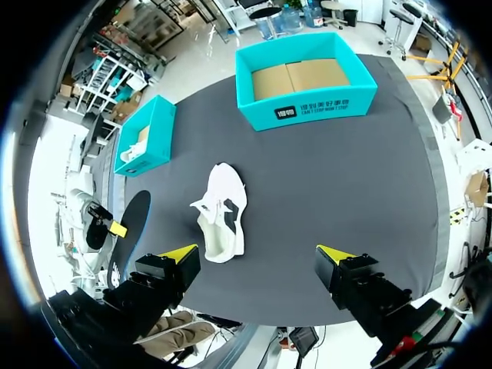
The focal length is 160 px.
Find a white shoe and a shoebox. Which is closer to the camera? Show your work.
White shoe: at (223, 204), depth ≈ 42.2 cm
Shoebox: at (300, 78), depth ≈ 46.7 cm
Depths: 42.2 < 46.7
Answer: white shoe
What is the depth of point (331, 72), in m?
0.43
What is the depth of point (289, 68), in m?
0.49
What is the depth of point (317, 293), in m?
0.38
